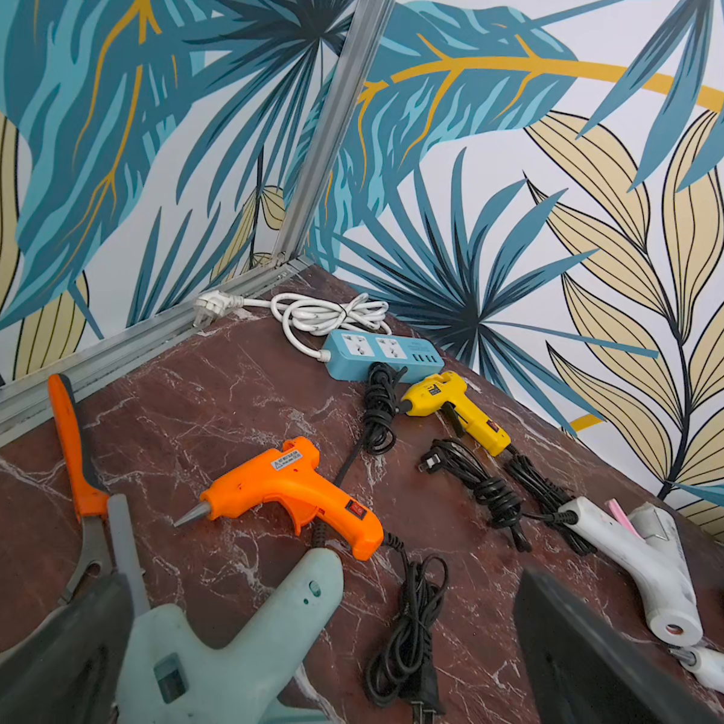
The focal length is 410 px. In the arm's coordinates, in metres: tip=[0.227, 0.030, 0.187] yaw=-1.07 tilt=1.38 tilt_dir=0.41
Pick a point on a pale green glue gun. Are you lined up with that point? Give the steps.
Pale green glue gun: pixel (233, 663)
Where the gripper would land if lowered straight down: below the image
Error right in the image ≈ 0.023 m
Error up in the image ≈ 0.029 m
Image right, in the arm's axes = (cos(yaw), sin(yaw)) = (cos(-1.07), sin(-1.07)) = (0.480, -0.877)
Image up, in the arm's axes = (-sin(yaw), cos(yaw)) = (0.877, 0.480)
Move = error right × image right + error up × image up = 0.023 × (0.480, -0.877) + 0.029 × (0.877, 0.480) = (0.036, -0.006) m
Target = tip + move = (0.227, 0.030) + (0.036, -0.006) = (0.263, 0.024) m
Length of the move = √(0.036² + (-0.006)²) = 0.036 m
Lined up (within 0.02 m)? 0.036 ≥ 0.02, so no
